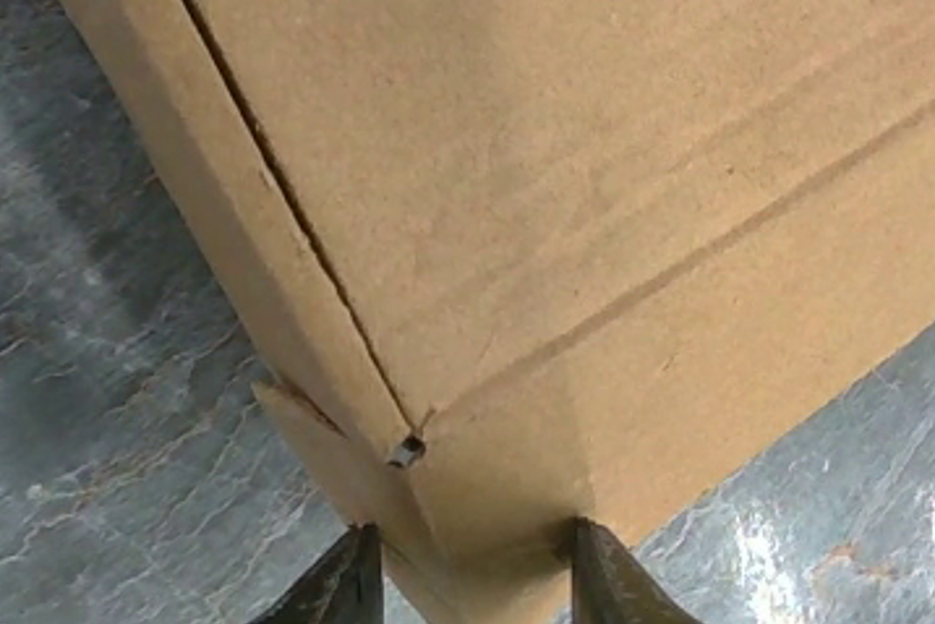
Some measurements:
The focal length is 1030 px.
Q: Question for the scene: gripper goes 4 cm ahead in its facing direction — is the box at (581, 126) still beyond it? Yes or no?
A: No.
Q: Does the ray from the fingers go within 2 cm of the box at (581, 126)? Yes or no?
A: No.
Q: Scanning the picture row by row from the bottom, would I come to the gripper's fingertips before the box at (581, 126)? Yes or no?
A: Yes.
